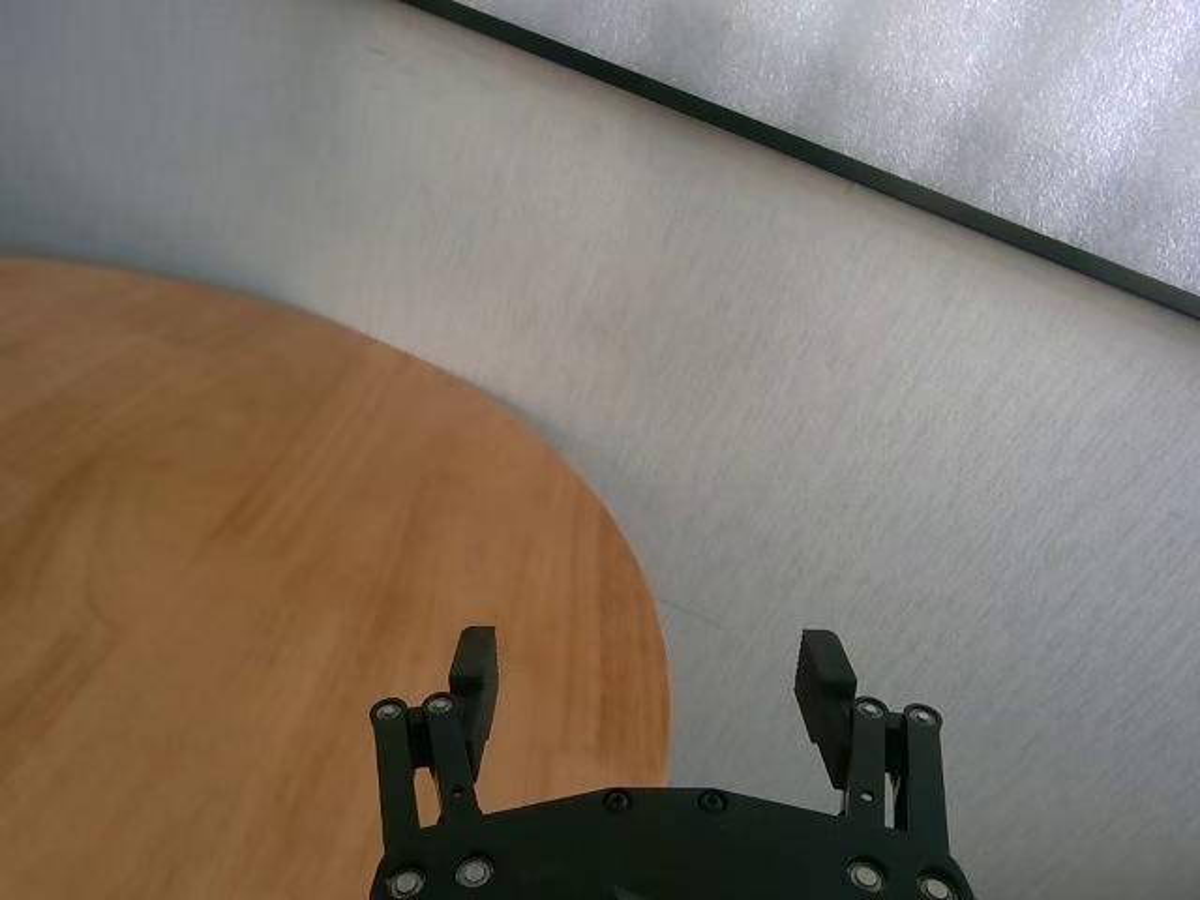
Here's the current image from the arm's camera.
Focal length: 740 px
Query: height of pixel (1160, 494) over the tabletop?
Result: approximately 125 millimeters
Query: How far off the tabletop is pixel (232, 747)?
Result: approximately 0 millimeters
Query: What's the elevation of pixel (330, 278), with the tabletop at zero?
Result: approximately 32 millimeters
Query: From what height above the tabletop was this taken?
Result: approximately 251 millimeters
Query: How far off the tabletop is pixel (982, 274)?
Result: approximately 211 millimeters
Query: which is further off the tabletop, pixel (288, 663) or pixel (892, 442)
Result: pixel (892, 442)
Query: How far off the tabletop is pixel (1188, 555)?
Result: approximately 94 millimeters
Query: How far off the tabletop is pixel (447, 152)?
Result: approximately 157 millimeters
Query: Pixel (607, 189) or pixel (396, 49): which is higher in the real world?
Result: pixel (396, 49)
